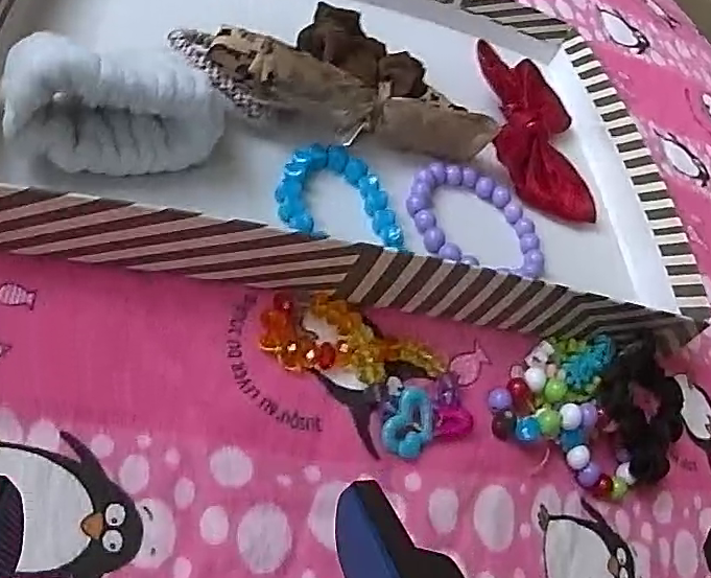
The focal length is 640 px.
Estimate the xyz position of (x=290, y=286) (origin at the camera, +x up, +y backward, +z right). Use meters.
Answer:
(0.001, -0.224, -0.023)

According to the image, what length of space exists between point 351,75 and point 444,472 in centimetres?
16.3

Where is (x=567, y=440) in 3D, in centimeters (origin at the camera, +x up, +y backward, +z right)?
(-5.4, -23.2, 8.3)

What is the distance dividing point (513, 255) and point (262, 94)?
0.424 feet

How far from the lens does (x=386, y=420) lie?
8.41 inches

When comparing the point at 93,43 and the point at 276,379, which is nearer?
the point at 276,379

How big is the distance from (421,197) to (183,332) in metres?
0.121

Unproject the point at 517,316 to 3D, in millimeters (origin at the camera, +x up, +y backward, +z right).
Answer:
(-10, -248, 64)

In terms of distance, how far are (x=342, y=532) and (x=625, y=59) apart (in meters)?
0.494

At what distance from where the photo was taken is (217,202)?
0.788 feet

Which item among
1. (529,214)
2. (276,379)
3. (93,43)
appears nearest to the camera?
(276,379)

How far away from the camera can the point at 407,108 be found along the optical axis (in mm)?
274

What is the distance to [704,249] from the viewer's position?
37.9 cm

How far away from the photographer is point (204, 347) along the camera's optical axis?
0.680 feet

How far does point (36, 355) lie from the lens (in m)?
0.182

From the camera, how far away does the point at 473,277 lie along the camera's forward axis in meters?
0.224

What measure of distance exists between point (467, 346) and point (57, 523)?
16.3cm

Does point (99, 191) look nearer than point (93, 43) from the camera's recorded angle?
Yes

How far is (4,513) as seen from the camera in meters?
0.092

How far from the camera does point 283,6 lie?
338 mm

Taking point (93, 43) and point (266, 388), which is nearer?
point (266, 388)

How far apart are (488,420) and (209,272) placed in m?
0.116

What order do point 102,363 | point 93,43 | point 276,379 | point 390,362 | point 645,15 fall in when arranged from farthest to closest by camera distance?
point 645,15 > point 93,43 > point 390,362 > point 276,379 > point 102,363
